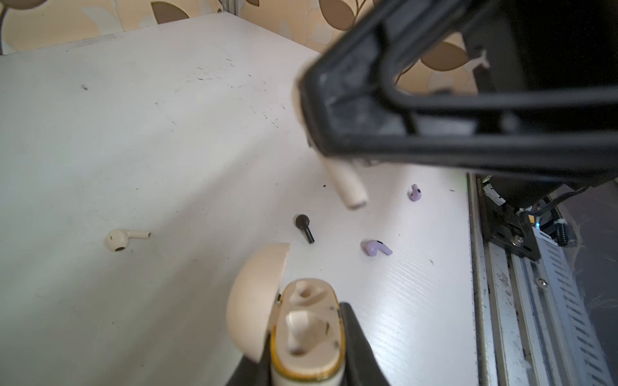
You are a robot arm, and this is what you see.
Depth to the spot at pixel column 391, row 209, please. In millimeters, please. No need to be exact. Don't use digits. two hundred ninety-one millimetres
closer to camera: the cream charging case near column 306, row 321 or the black earbud near column 304, row 226? the cream charging case
What's the length of the vector from the cream charging case near column 306, row 321 to the black earbud near column 304, row 226 in millimeters? No need to be exact. Don't use digits. one hundred sixty-seven millimetres
